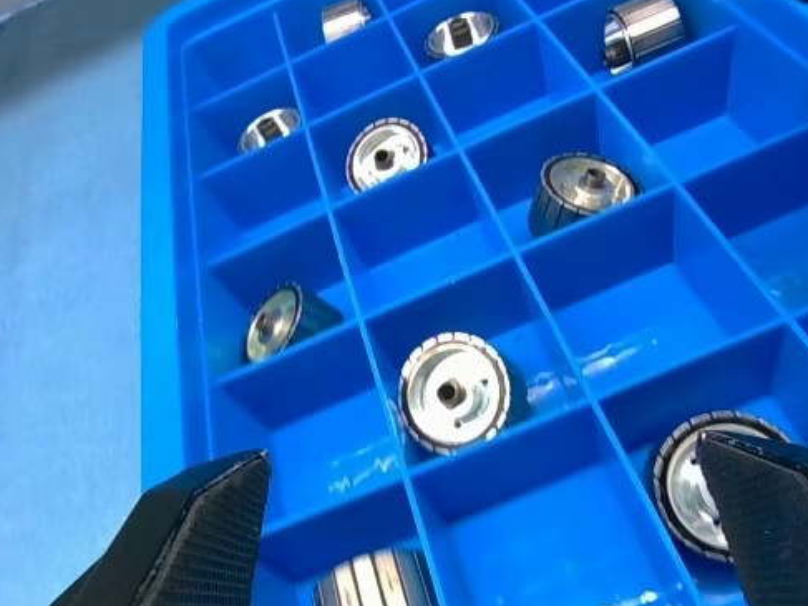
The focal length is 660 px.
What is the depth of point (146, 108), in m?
0.259
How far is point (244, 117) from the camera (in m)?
0.284
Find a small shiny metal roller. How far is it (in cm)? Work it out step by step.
Location: (462, 32)
Edges: (427, 48), (495, 18)
Span in the image = √((495 − 427)² + (48 − 18)²) = 74 px
Real span ≈ 3.2 cm
Distance from the camera = focal length × real span ÷ span in the image = 660 × 3.2 ÷ 74 = 28.5 cm
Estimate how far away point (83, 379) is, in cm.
27.7
